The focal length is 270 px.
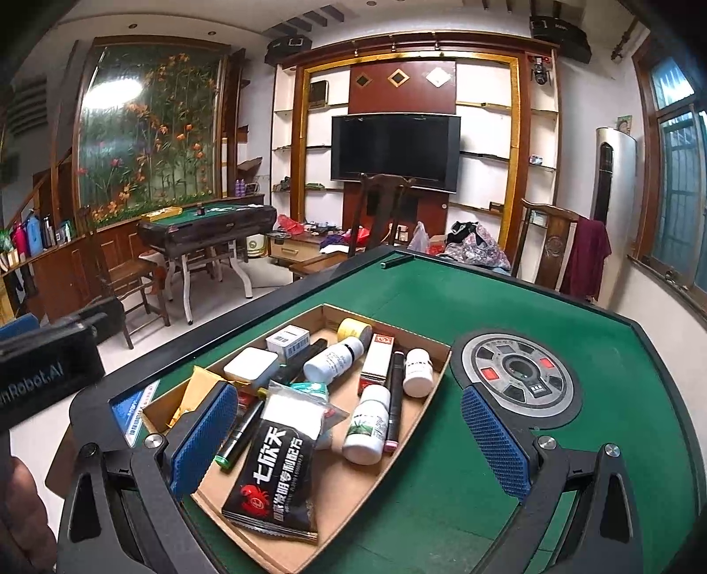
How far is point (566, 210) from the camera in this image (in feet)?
3.08

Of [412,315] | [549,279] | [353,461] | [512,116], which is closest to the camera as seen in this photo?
[353,461]

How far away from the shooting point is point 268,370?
0.864 feet

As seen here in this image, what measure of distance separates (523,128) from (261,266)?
2840 mm

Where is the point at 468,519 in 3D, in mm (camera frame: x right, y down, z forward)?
(99, 178, 156)

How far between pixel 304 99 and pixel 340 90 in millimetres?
428

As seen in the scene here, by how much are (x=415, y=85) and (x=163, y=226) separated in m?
2.32

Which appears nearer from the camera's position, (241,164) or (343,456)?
(343,456)

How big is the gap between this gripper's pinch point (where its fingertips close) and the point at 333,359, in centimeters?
16.3

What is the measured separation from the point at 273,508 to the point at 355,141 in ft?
8.63

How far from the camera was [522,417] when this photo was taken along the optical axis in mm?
252

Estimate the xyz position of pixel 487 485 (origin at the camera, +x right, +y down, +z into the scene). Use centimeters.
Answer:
(12.7, 16.5, 18.4)

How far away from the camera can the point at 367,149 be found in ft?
7.13

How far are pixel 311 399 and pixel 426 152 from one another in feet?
7.49

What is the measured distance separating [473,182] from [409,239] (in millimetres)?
792

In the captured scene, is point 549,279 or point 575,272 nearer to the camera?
point 575,272

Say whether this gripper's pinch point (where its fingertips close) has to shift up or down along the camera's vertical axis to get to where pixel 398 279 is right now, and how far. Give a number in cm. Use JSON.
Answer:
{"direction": "up", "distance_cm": 9.4}

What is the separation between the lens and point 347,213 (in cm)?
267.2

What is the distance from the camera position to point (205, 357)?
1.074 ft

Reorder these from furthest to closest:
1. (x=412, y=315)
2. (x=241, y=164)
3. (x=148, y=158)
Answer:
(x=241, y=164), (x=148, y=158), (x=412, y=315)

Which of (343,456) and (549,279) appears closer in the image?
(343,456)

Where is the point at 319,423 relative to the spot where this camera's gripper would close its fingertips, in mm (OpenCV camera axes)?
(-22, 49, 54)

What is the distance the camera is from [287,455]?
16.3 centimetres

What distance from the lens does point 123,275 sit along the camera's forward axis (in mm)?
1299

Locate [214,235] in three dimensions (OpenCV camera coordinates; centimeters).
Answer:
(-83.6, -43.2, 150.8)

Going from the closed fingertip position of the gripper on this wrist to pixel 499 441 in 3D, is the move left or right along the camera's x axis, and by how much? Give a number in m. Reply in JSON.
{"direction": "right", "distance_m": 0.048}

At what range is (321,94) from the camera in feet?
7.35
